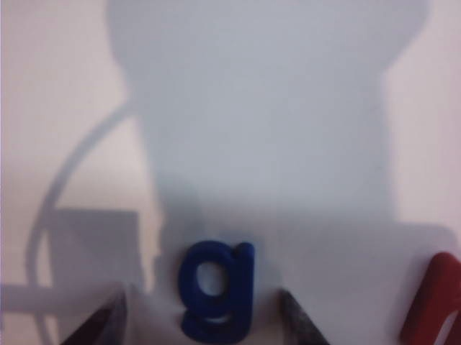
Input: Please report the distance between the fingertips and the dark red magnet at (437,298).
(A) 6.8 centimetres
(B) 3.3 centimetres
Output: A
